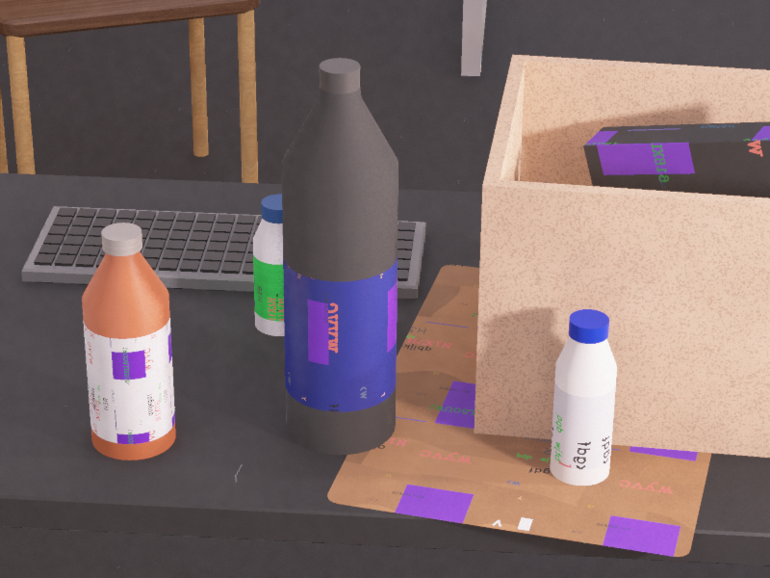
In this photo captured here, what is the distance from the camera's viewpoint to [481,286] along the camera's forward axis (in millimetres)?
1576

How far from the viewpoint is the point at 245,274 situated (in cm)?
184.2

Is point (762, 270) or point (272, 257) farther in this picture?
point (272, 257)

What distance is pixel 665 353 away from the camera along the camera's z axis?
158.1 centimetres

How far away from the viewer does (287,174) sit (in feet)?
4.98

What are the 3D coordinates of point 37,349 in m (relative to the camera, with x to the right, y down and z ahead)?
(-0.297, 0.051, 1.751)

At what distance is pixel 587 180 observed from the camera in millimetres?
1794

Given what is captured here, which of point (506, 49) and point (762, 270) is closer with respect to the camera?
point (762, 270)

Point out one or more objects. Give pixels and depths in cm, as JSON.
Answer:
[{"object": "bottle", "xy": [128, 351], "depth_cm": 155.5}]

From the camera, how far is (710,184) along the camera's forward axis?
166.7cm

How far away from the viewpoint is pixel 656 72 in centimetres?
173.7

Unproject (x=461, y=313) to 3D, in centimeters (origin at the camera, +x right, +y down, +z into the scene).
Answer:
(6.8, 2.2, 181.1)

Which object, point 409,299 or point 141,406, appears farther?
point 409,299

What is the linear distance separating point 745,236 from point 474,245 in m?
0.44

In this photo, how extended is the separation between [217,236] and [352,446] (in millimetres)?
363

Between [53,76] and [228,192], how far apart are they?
229.0cm

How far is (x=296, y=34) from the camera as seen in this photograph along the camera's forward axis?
4437 mm

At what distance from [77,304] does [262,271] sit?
0.607 ft
